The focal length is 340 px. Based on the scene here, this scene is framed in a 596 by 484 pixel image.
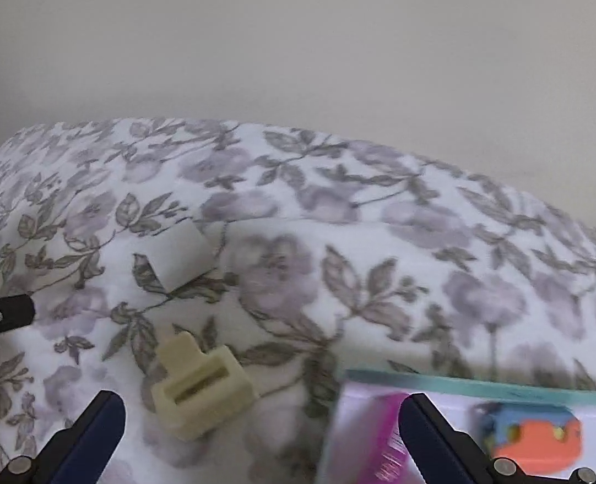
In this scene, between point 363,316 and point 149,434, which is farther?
point 363,316

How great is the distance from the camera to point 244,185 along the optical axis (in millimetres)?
307

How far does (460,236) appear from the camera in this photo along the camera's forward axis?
0.258 metres

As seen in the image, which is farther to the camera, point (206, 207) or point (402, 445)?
point (206, 207)

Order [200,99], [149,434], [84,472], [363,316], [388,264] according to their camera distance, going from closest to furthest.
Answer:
[84,472] < [149,434] < [363,316] < [388,264] < [200,99]

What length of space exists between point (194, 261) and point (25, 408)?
0.169m

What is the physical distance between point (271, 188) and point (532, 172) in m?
0.281

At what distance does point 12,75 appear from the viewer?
473 millimetres

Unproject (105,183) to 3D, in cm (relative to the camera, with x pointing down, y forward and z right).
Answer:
(-7.4, 33.4, -21.2)

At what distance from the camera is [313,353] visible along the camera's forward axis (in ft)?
0.641

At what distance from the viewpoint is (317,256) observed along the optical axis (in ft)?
0.807

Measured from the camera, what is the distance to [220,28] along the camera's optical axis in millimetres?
335

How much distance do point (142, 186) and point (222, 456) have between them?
27.1cm

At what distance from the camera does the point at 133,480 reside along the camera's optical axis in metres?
0.138

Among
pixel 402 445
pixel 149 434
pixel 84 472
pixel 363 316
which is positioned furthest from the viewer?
pixel 363 316

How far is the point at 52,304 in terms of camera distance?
0.223m

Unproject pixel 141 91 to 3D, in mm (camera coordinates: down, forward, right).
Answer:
(-230, 425, -219)

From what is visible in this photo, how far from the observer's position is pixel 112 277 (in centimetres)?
23.9

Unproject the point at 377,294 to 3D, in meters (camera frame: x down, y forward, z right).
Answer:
(0.034, 0.223, 0.054)

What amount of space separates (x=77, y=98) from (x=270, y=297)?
1.742ft

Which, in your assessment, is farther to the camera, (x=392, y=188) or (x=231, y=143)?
(x=231, y=143)

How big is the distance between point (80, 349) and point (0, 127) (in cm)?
83.2

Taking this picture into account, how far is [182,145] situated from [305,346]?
0.917 feet
